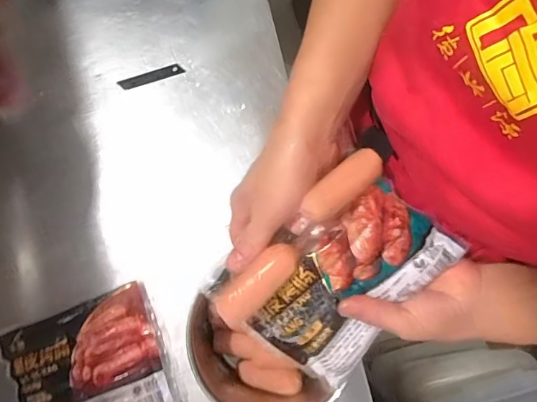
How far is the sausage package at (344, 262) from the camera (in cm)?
38.4
